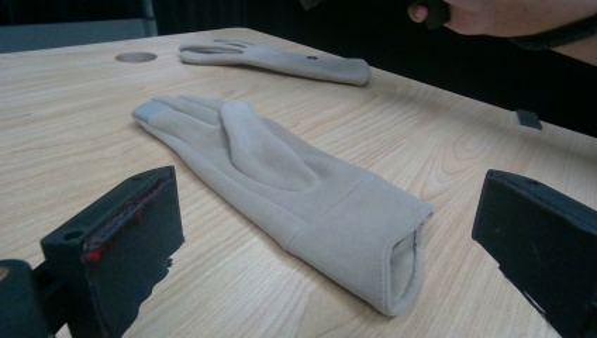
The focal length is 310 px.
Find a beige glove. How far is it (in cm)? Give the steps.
Location: (223, 52)
Edges: (180, 48), (369, 72)
Size in the image = √((369 - 180)² + (72 - 48)²) = 191 px
Actual size ≈ 24.9 cm
Distance = focal length × actual size / size in the image = 310 × 24.9 / 191 = 40.4 cm
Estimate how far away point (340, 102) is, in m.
0.33
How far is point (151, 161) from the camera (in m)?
0.22
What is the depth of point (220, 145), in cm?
22.9
